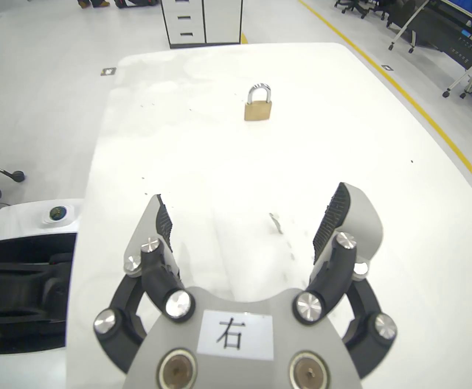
how wide the brass padlock is?
Answer: approx. 3.9 centimetres
How long would the brass padlock be if I held it up to a ruler?
Answer: approx. 5.9 centimetres
